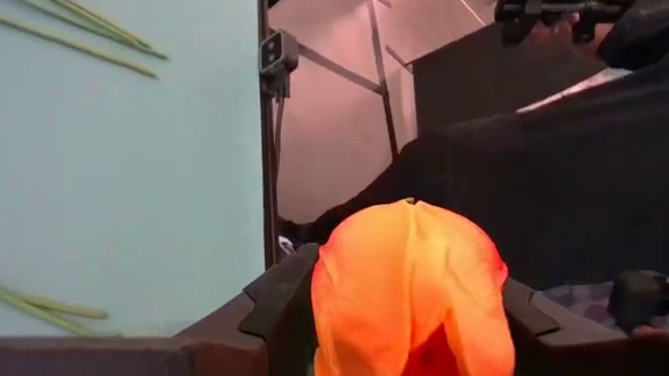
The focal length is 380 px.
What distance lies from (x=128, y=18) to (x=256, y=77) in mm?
148

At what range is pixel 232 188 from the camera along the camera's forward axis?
0.409 meters

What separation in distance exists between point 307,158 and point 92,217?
144.7 cm

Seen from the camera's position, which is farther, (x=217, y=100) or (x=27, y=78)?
(x=217, y=100)

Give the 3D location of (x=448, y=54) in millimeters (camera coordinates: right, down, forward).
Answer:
(749, -883, 2482)

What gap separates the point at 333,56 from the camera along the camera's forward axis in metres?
2.122

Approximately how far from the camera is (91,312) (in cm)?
28.7

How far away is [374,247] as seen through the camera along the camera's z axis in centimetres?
7.8

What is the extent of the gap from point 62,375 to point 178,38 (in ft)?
1.461

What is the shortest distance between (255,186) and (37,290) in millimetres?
214

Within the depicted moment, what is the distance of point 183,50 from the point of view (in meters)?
0.417

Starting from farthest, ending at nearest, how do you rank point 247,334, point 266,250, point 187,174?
point 266,250 > point 187,174 > point 247,334

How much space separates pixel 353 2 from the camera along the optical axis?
2.457 meters

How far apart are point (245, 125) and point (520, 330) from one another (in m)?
0.418

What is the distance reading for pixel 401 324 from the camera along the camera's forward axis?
68mm

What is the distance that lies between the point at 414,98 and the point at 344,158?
94.5 cm

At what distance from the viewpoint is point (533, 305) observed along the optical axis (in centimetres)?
6.7

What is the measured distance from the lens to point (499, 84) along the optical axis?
2124 millimetres

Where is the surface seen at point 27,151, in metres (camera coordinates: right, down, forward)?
(-0.232, -0.027, 0.291)

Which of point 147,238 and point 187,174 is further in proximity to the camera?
point 187,174

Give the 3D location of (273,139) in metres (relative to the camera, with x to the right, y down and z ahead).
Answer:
(-0.075, -0.060, 0.469)

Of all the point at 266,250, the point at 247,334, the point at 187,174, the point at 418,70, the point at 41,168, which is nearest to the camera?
the point at 247,334
